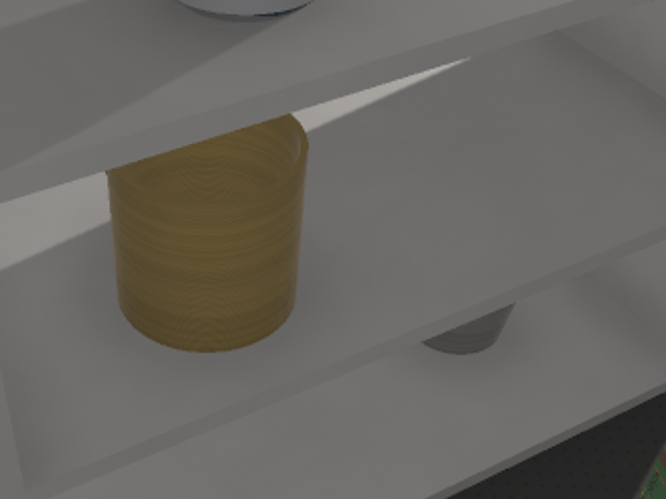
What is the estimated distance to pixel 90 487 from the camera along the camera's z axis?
54.6cm

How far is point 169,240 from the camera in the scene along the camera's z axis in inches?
15.62

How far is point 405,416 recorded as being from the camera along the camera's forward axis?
605 mm

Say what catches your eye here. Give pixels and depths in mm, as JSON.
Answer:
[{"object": "mug", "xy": [212, 248], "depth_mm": 398}]

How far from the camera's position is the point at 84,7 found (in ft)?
1.188
